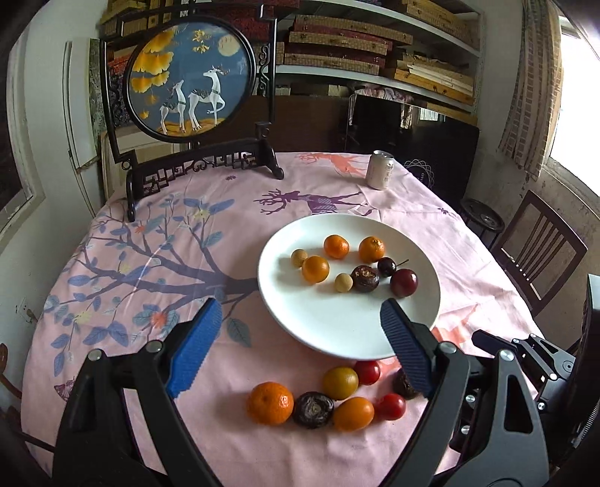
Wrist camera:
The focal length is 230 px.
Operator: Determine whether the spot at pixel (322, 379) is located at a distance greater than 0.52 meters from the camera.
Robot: No
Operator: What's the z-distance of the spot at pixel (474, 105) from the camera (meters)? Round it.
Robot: 1.07 meters
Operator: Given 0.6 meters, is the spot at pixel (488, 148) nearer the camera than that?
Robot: No
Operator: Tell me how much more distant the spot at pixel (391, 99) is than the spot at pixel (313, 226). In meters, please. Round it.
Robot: 0.73 meters
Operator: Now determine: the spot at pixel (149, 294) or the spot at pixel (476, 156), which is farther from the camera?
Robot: The spot at pixel (476, 156)
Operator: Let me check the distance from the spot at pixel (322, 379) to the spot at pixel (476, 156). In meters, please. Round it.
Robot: 1.73 meters
